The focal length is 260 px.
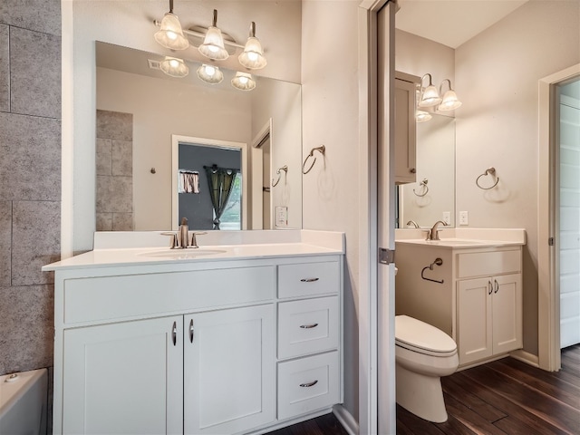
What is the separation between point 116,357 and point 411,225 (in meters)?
2.15

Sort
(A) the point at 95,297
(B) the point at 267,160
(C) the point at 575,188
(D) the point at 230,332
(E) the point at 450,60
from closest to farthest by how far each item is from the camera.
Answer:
(A) the point at 95,297 < (D) the point at 230,332 < (B) the point at 267,160 < (C) the point at 575,188 < (E) the point at 450,60

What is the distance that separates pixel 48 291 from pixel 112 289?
52cm

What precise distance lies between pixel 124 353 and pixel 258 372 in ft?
1.72

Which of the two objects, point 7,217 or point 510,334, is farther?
point 510,334

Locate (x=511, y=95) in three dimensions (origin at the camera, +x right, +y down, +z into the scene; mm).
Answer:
(1730, -952, 2033)

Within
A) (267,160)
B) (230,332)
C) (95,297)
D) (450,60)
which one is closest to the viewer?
(95,297)

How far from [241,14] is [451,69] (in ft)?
6.56

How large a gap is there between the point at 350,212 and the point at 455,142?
188 centimetres

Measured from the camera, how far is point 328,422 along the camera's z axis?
129 cm

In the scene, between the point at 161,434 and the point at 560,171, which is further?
the point at 560,171

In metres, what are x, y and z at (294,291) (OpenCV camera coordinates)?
(0.02, 0.34, 1.19)

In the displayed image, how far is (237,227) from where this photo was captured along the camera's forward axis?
5.39 ft

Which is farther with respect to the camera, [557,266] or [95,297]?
[557,266]

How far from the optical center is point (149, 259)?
1.01m

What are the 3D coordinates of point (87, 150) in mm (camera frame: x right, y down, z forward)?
(-1046, -344, 1345)

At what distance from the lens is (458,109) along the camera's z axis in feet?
8.00

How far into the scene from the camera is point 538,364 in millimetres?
1794

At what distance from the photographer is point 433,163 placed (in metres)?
2.36

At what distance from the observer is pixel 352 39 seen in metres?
1.24

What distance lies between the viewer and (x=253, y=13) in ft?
5.53

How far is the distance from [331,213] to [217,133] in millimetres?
873

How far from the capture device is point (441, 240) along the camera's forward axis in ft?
7.20
